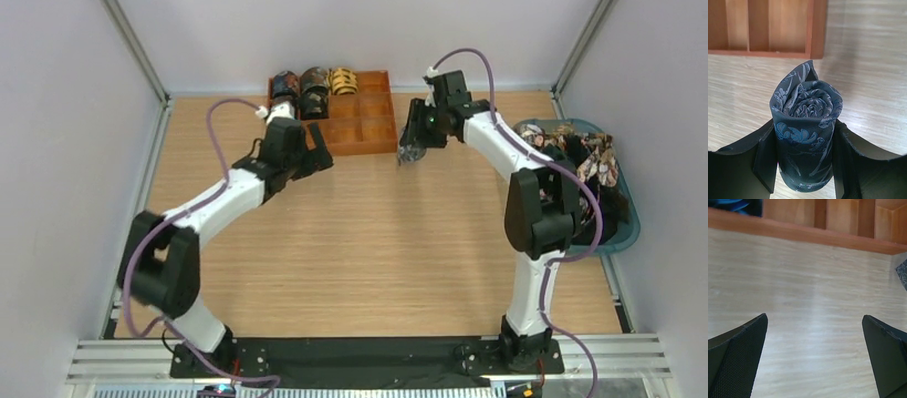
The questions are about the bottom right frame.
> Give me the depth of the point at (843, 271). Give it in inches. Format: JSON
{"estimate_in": 11.4}
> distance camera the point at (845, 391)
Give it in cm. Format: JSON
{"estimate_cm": 29.9}
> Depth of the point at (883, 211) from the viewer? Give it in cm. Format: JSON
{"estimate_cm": 30.8}
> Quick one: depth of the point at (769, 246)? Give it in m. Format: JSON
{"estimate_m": 0.247}
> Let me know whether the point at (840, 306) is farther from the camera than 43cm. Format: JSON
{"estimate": false}
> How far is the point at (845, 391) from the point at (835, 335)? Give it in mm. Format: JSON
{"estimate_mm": 112}
